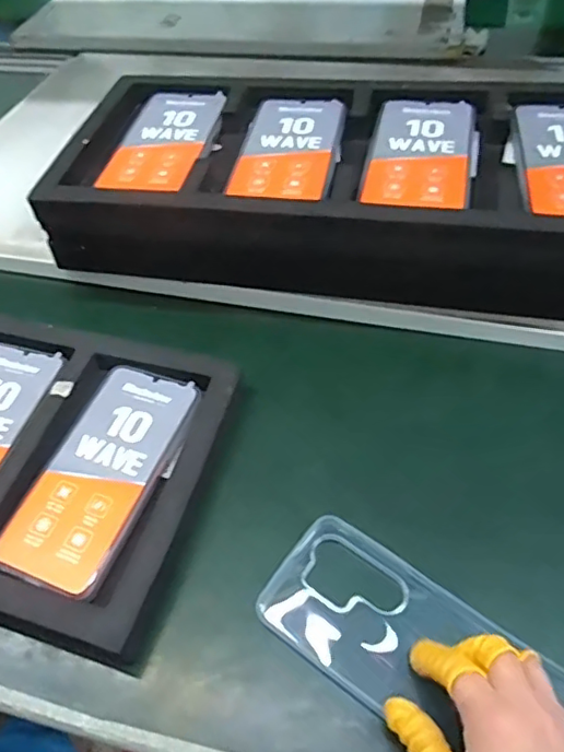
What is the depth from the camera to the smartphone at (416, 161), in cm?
49.3
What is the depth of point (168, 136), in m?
0.55
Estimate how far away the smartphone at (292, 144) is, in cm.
52.3
